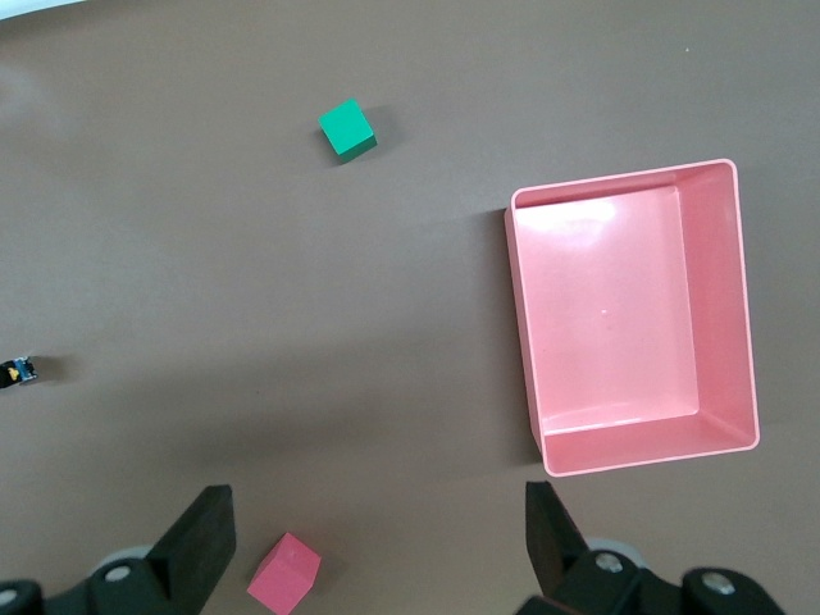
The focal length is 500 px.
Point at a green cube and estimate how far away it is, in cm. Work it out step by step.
Location: (346, 127)
Endpoints: (335, 108), (361, 153)
Apparent size = √((361 − 335)² + (153 − 108)²) = 52 px
Real size ≈ 5.8 cm
Depth = focal length × real size / apparent size = 500 × 5.8 / 52 = 55.8 cm
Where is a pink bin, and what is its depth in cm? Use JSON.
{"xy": [628, 262], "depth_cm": 62.6}
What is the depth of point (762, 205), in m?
0.616
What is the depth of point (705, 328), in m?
0.609
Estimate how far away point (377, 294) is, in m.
0.634
